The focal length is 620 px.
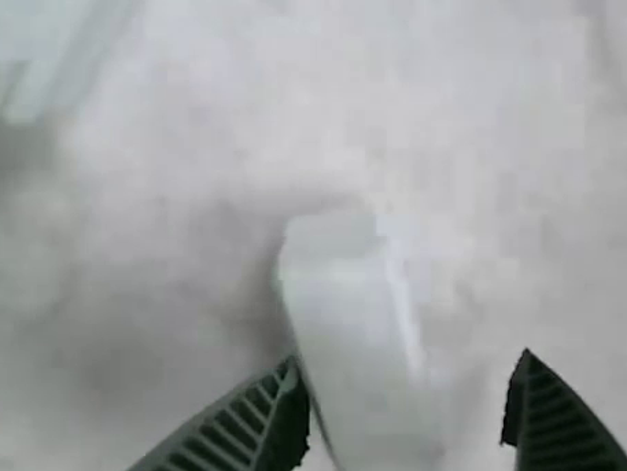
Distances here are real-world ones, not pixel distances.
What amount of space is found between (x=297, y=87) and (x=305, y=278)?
3.1 centimetres

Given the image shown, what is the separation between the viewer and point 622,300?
0.113 metres

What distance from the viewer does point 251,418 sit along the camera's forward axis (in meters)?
0.104

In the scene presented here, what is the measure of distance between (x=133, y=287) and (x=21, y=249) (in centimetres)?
2.1

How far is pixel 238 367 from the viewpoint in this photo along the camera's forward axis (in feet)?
0.407

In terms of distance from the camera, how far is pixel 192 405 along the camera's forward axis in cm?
12.9

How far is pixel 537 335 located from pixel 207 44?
0.257ft

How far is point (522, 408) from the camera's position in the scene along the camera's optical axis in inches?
4.16

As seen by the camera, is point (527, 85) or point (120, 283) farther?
point (120, 283)

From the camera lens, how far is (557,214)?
10.6 cm

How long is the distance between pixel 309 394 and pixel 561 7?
75mm

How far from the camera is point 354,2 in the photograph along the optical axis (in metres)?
0.093

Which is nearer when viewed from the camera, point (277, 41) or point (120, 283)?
point (277, 41)

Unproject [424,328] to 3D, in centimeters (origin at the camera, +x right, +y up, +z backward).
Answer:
(2.1, -1.8, -11.8)

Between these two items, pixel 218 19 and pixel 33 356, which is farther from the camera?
pixel 33 356

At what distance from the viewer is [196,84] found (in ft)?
0.331

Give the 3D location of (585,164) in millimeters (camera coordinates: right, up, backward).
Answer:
(44, 12, -102)

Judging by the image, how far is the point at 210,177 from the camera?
0.354 ft

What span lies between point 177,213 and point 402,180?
40 millimetres

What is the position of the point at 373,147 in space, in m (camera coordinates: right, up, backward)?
(0.010, 0.014, -0.103)

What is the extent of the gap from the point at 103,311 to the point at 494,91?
0.081 metres
